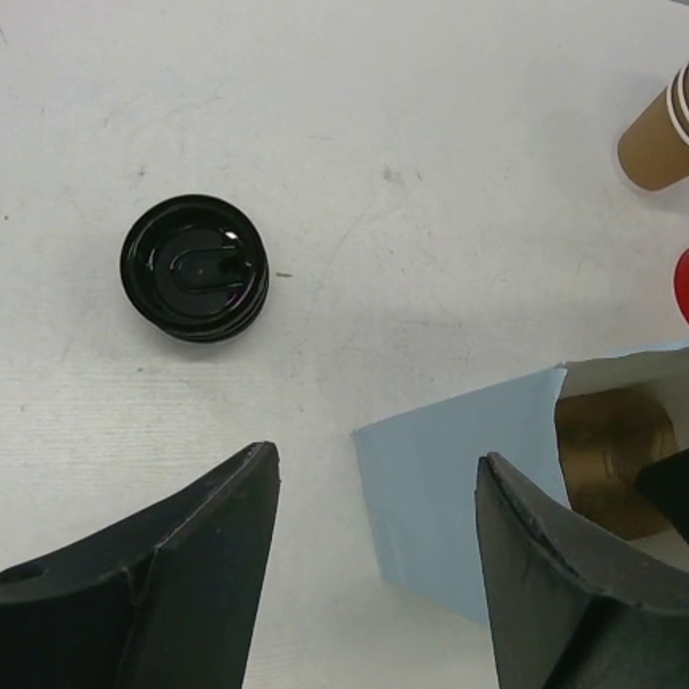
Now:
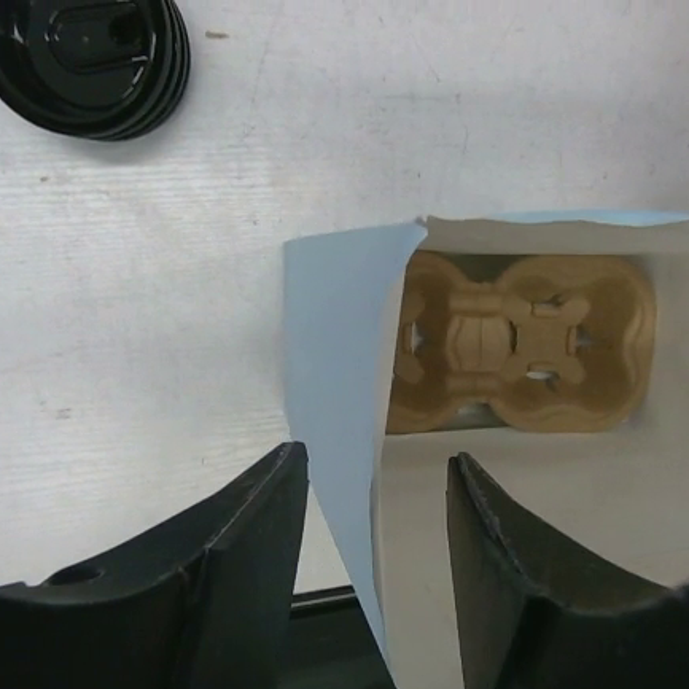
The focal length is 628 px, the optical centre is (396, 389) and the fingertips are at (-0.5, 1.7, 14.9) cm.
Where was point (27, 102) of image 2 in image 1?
[150, 307]
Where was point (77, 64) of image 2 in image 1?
[188, 286]
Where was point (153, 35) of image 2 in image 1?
[250, 270]
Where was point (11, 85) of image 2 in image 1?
[141, 294]
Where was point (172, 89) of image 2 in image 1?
[256, 308]
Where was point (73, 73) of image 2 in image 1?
[184, 293]
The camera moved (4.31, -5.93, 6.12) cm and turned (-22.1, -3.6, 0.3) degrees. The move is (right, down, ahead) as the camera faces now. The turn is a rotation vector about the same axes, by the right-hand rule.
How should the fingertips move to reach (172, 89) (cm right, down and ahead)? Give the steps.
In image 1: (256, 308)
Lens distortion: small
Without the rotation = (256, 308) rotated by (22.1, 3.6, -0.3) degrees = (280, 38)
Shift in x = 280 - 172 = 108 px
Pixels from centre = 280 - 396 = -116 px
Depth = (focal length * move right - pixels from centre * move ahead) / shift = (628 * 4.31 - (-116) * 6.12) / 108 = (2706.68 - (-709.92)) / 108 = 3416.6 / 108 = 31.6 cm
Right of the camera ≈ -11.4 cm
Down from the camera ≈ -15.3 cm
From the fingertips = (right, down, depth) - fingertips = (-11.4, -15.3, 31.6) - (-0.5, 1.7, 14.9) = (-10.9, -17.0, 16.7) cm
Would the fingertips close on that exact spot? no
